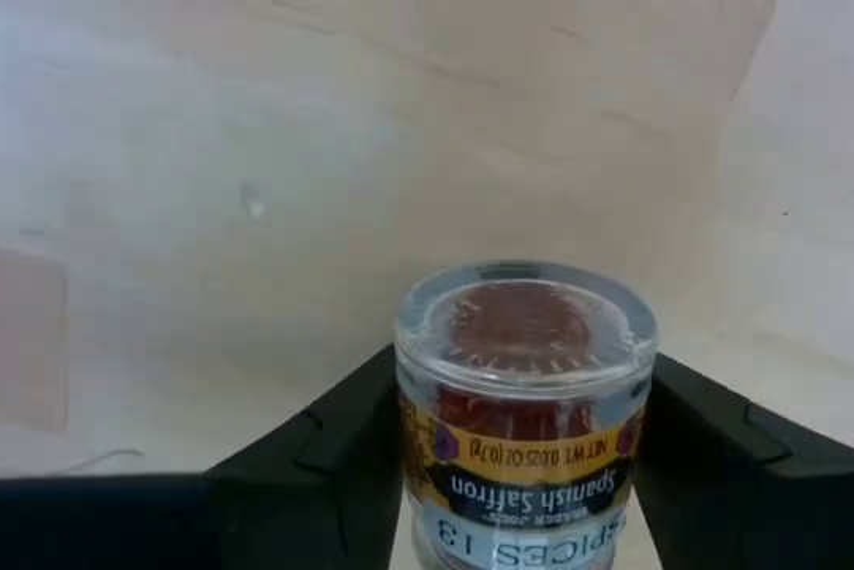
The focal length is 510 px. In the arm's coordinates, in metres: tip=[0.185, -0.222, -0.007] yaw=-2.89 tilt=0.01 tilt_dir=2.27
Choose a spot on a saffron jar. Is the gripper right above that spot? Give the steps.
Saffron jar: pixel (525, 412)
Going straight down, the gripper lands at: (520, 368)
Offset right in the image: about -0.003 m
Offset up in the image: about 0.016 m (measured parallel to the ground, though from here the point appears below the landing spot)
Image right, in the arm's axes = (cos(yaw), sin(yaw)) = (cos(-2.89), sin(-2.89)) = (-0.969, -0.249)
Image up, in the arm's axes = (-sin(yaw), cos(yaw)) = (0.249, -0.969)
Move = offset right * image right + offset up * image up = -0.003 * (-0.969, -0.249) + 0.016 * (0.249, -0.969) = (0.007, -0.015) m
New position = tip + move = (0.185, -0.222) + (0.007, -0.015) = (0.192, -0.237) m
Distance to move = sqrt(0.007^2 + (-0.015)^2) = 0.017 m
Lined up (within 0.02 m)? 0.017 < 0.02, so yes
